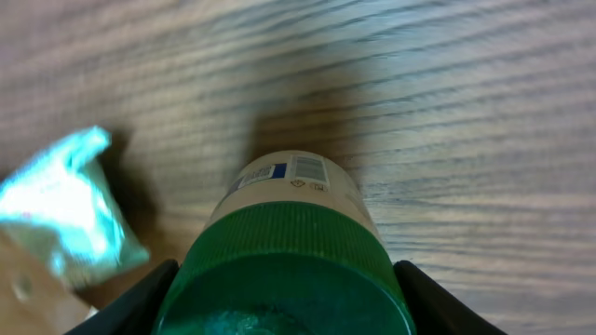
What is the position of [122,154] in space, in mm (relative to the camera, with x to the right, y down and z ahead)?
(-91, -6, 158)

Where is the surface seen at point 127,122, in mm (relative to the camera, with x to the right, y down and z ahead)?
(-86, -22, 153)

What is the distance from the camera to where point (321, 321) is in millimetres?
67

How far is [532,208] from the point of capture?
142mm

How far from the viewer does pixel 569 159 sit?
134 millimetres

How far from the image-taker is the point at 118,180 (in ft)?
0.54

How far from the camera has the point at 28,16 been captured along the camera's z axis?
14.3 centimetres

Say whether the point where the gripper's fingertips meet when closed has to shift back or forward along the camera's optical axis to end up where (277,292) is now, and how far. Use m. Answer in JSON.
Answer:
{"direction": "back", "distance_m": 0.029}

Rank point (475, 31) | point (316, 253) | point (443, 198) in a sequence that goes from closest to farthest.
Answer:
point (316, 253) < point (475, 31) < point (443, 198)

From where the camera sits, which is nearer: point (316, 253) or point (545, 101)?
point (316, 253)

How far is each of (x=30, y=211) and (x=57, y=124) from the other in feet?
0.17

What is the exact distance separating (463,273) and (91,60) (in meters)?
0.21

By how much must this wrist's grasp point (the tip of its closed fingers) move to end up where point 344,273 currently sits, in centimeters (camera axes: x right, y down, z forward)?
(1.1, -1.2, -3.0)

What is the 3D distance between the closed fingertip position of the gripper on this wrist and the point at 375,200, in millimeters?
70

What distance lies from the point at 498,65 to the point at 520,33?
1.4cm

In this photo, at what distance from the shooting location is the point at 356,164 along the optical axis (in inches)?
5.74

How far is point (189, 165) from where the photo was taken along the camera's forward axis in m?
0.16

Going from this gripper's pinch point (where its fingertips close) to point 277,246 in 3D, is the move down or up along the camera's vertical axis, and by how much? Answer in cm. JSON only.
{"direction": "up", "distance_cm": 1.7}

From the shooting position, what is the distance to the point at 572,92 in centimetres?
12.6

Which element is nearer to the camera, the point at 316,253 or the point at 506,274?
the point at 316,253

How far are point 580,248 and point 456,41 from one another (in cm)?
11.8

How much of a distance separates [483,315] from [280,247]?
15.6cm

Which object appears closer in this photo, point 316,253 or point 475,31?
point 316,253

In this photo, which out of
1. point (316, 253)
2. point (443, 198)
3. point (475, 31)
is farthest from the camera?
point (443, 198)

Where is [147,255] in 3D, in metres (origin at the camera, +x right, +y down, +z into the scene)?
(-0.074, 0.044, 0.150)

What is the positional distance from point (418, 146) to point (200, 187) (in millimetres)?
110

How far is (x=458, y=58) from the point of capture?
128 millimetres
